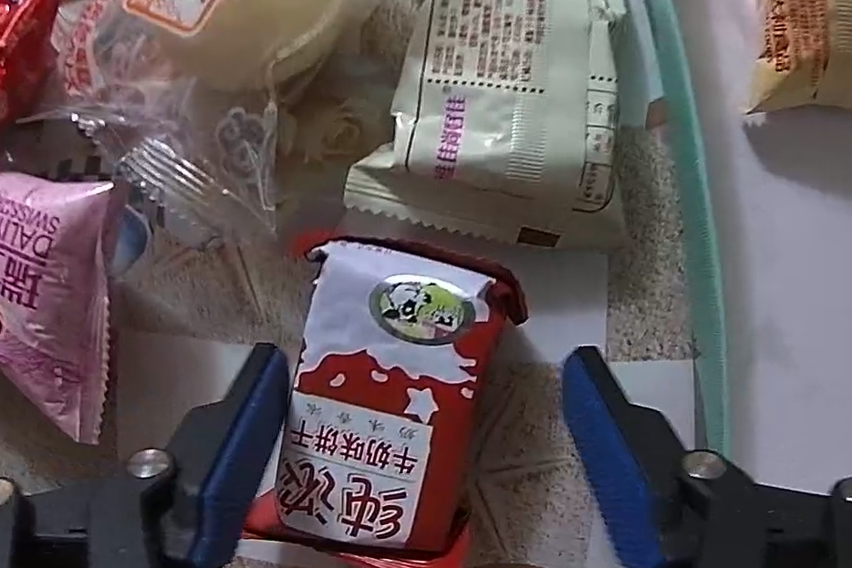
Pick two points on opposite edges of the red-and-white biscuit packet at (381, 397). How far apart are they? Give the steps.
Physical span ≈ 3.8 cm
Edge pixels: (292, 380), (475, 415)
Span in the image = sqrt((475 - 292)^2 + (415 - 380)^2) = 186 px
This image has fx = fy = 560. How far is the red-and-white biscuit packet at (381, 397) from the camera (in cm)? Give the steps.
Depth = focal length * physical span / span in the image = 560 * 3.8 / 186 = 11.4 cm
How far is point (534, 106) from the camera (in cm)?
12.3
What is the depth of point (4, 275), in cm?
10.6
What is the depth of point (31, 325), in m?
0.106
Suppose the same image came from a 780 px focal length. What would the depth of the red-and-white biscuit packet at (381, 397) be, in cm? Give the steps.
Depth = focal length * physical span / span in the image = 780 * 3.8 / 186 = 15.9 cm
